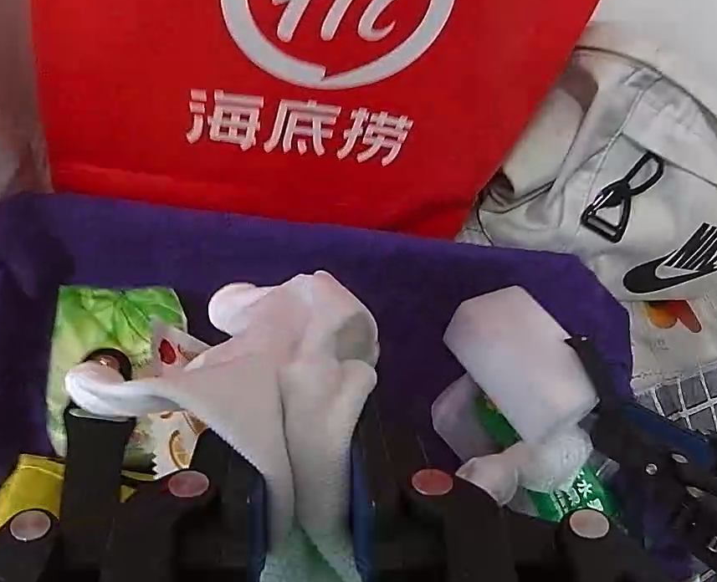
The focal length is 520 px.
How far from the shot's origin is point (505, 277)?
0.294m

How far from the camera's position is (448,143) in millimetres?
230

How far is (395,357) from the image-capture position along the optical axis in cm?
26.0

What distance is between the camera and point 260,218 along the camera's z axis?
0.241 metres

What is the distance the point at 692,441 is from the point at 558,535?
0.600 feet

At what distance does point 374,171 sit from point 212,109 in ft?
0.264

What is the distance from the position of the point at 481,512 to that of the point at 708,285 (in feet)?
1.393

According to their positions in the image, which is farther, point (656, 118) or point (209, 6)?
point (656, 118)

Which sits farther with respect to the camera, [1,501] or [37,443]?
[37,443]

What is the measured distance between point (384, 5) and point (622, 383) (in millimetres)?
238

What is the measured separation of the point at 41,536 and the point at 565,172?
30.3 cm

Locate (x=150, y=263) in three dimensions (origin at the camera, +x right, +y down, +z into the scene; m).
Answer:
(-0.097, -0.012, 0.228)

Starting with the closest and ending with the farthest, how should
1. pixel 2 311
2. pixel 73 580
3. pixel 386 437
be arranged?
pixel 73 580, pixel 386 437, pixel 2 311

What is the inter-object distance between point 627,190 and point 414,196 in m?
0.144

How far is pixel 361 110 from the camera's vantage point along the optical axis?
0.204 metres

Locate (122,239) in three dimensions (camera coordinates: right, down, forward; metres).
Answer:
(-0.108, -0.023, 0.218)

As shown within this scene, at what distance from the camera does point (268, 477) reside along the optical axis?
8.2 cm

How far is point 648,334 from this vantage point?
1.190 ft

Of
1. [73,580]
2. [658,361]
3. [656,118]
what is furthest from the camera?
[658,361]

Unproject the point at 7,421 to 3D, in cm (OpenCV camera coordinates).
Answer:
(-13.2, 5.3, 15.9)

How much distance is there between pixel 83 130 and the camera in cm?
18.8

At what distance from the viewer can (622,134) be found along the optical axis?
266mm

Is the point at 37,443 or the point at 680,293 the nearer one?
the point at 37,443
